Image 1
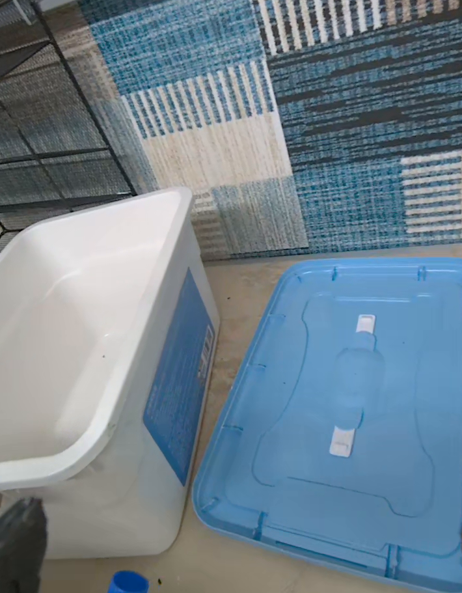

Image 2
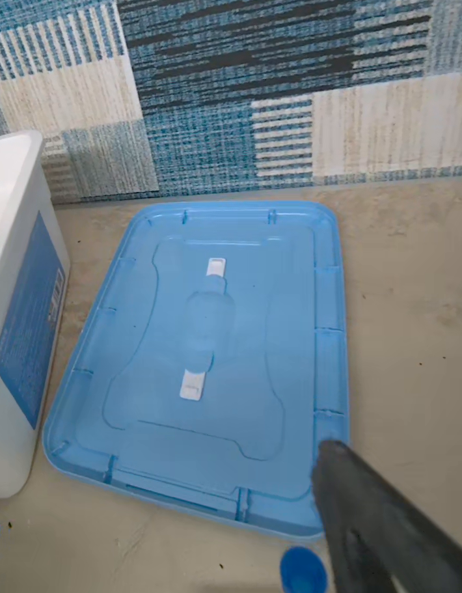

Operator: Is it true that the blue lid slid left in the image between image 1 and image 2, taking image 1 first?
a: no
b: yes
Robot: b
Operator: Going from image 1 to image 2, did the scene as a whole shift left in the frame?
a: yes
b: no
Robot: a
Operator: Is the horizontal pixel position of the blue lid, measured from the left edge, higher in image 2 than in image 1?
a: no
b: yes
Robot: a
